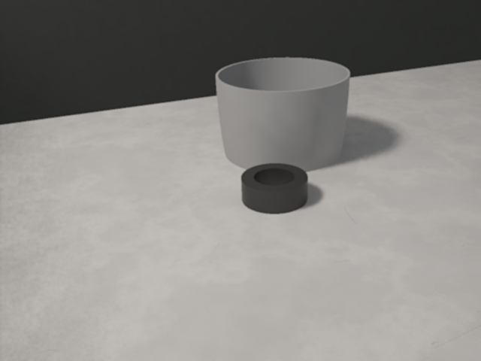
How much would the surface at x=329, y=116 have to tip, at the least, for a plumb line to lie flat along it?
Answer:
2 deg
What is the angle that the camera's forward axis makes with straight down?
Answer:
64 deg
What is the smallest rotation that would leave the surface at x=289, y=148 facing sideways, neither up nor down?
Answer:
5 deg
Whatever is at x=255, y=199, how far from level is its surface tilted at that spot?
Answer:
90 deg
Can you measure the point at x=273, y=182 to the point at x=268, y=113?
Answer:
56 millimeters
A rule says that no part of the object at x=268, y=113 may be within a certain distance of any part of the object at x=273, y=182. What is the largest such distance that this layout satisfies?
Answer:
17 millimeters
